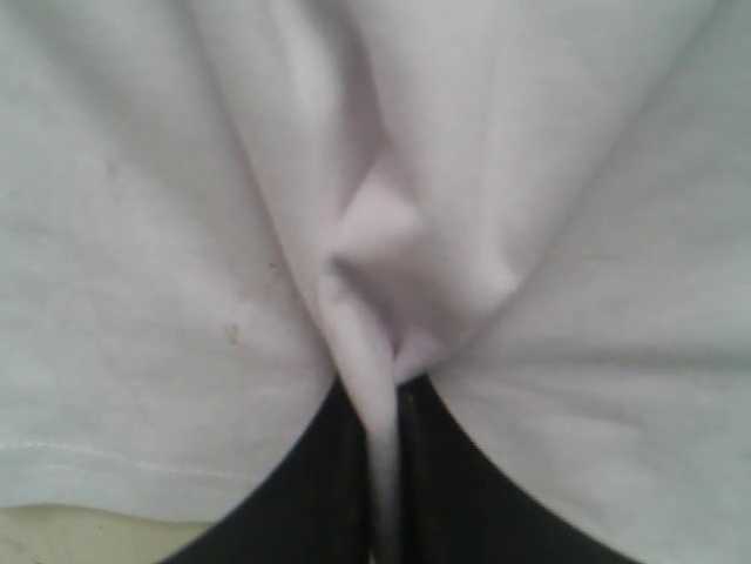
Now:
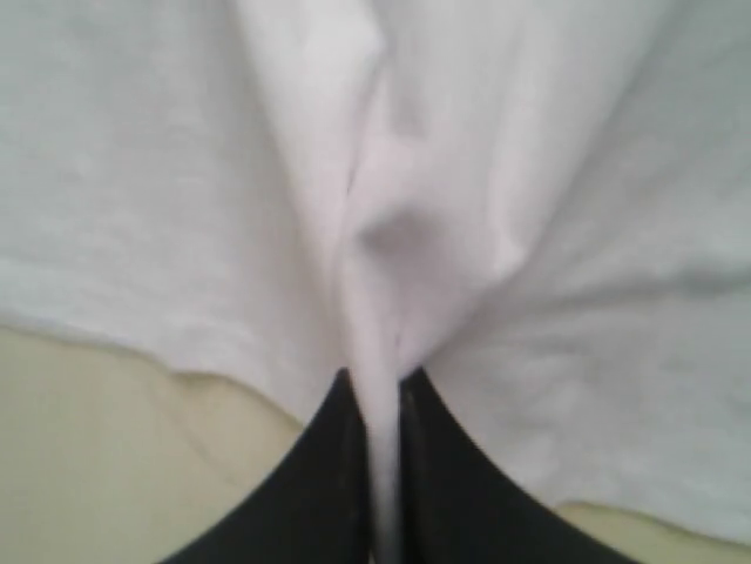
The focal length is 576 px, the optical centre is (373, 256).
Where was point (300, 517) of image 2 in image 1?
on the gripper
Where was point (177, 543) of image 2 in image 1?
out of view
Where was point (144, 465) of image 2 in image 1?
out of view
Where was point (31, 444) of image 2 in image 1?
out of view
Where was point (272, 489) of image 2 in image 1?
on the gripper
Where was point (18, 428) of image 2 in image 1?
out of view
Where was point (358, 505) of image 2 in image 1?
on the gripper
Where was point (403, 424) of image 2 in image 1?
on the gripper
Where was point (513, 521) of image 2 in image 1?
on the gripper
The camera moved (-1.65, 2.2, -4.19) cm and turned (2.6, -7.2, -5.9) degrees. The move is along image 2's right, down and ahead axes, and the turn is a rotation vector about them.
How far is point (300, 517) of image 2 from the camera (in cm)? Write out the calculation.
Match in image 1: it moves with the camera, so can't triangulate
Depth by eye ≈ 6.7 cm
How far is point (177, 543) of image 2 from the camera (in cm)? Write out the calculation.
Match in image 1: out of view, so can't triangulate
Depth by eye ≈ 24.0 cm
